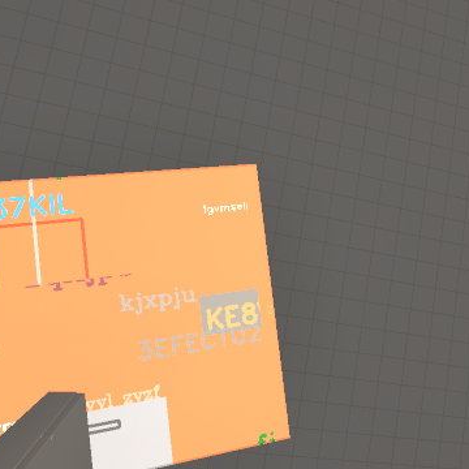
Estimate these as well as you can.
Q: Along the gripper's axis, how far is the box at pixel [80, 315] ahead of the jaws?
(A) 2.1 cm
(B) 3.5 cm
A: (B) 3.5 cm
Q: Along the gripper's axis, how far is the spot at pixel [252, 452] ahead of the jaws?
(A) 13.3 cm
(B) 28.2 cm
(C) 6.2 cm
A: (C) 6.2 cm
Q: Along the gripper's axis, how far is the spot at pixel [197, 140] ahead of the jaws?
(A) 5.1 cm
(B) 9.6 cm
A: (B) 9.6 cm
